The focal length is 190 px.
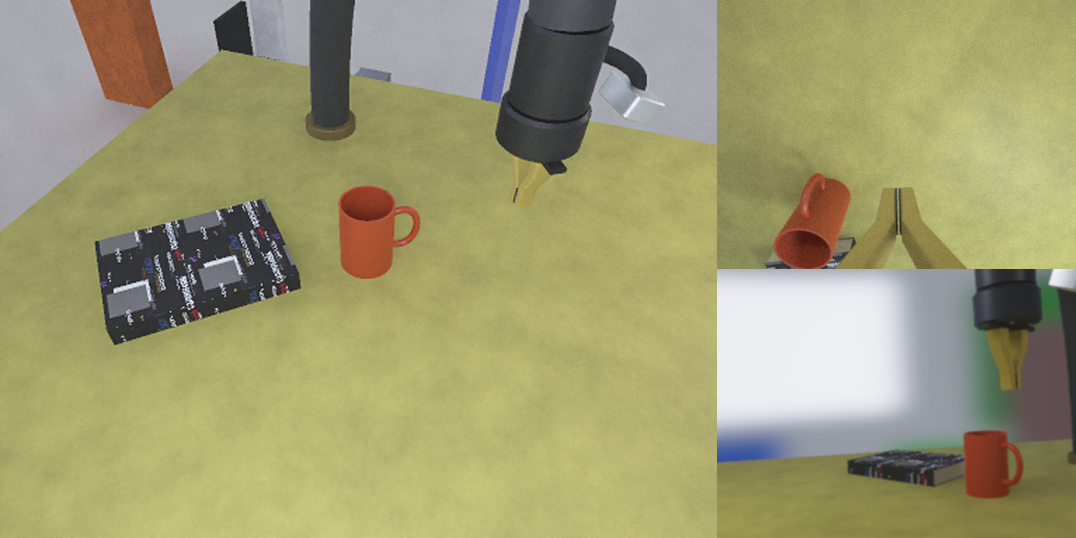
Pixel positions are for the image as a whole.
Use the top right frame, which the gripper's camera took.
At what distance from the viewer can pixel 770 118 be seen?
0.28 metres

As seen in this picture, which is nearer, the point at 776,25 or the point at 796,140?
the point at 776,25

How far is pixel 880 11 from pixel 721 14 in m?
0.19

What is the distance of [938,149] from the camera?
30.3 centimetres

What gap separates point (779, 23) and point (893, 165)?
0.809 feet

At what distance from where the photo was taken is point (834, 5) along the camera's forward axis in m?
0.23

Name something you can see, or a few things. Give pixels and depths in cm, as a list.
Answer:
- mug (815,220): 24.2 cm

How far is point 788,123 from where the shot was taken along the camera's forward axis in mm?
287

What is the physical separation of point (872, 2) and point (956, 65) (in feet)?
0.42

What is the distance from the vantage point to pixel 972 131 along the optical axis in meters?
0.29

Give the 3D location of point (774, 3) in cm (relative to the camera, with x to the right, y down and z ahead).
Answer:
(-14.6, -15.7, 23.2)

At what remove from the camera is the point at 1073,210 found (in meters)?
0.35

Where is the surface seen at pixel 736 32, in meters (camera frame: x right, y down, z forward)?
(-0.201, -0.128, 0.244)

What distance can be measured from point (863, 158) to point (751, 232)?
0.27m

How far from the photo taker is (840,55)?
0.25 metres

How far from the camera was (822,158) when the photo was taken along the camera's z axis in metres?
0.31

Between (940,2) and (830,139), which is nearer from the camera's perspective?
(940,2)
